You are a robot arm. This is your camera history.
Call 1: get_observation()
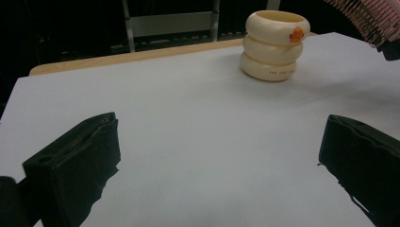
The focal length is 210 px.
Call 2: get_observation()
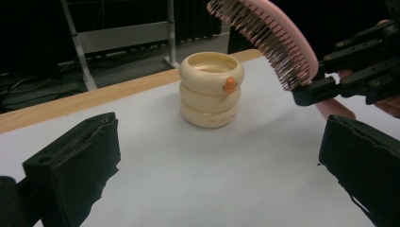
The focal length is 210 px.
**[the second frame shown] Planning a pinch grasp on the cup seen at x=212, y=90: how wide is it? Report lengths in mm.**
98 millimeters

